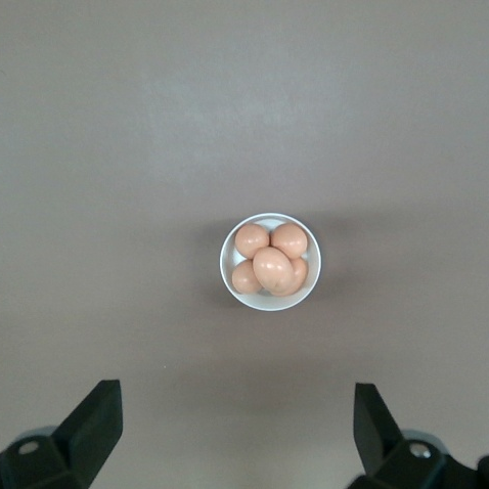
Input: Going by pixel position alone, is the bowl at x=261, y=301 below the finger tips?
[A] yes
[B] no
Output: B
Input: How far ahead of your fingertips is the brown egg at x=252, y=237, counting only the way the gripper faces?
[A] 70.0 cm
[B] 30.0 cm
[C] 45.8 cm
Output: B
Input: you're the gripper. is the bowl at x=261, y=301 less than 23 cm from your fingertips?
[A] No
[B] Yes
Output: A
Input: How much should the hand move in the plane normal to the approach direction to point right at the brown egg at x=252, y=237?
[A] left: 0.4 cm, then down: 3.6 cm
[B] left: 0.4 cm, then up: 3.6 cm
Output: B
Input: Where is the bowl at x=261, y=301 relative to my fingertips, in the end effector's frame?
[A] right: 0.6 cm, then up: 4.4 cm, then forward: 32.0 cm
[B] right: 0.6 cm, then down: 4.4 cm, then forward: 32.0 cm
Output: B
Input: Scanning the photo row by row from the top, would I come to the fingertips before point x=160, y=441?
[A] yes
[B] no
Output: A
